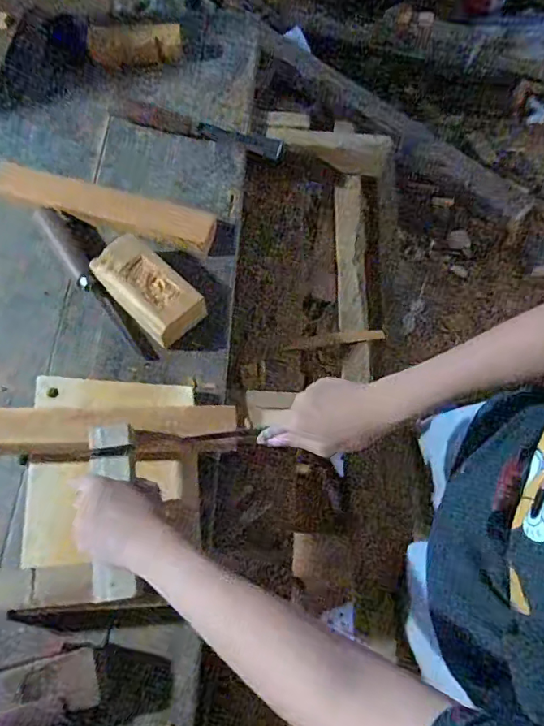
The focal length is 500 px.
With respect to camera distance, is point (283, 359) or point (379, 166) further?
point (379, 166)

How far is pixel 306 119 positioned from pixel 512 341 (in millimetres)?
596

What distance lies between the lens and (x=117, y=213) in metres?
0.68

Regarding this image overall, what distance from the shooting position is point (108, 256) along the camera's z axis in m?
0.63

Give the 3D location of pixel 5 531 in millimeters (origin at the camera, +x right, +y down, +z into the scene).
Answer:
(-288, 182, 537)

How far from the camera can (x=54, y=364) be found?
0.61 metres

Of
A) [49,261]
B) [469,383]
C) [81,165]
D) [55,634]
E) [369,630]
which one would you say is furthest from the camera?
[81,165]

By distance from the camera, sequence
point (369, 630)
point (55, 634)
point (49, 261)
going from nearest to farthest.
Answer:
point (55, 634)
point (369, 630)
point (49, 261)

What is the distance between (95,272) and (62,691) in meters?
0.45

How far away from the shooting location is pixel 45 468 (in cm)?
54.6

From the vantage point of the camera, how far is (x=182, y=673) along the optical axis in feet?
1.64

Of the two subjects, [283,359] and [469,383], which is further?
[283,359]

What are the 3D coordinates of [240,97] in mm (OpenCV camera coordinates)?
(-51, -429, 805)

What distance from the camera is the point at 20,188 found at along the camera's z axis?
0.69 meters

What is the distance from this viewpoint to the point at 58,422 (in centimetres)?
51.8

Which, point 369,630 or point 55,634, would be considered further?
point 369,630

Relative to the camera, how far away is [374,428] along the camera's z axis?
0.42 meters

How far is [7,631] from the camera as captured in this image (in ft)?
1.63

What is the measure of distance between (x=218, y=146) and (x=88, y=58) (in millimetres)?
272

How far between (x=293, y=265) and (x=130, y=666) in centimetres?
55.9

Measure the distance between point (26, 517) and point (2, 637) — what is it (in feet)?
0.37

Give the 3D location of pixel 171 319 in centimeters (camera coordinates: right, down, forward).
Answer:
(-12.2, -5.3, 60.4)

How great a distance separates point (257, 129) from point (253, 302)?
0.928 ft
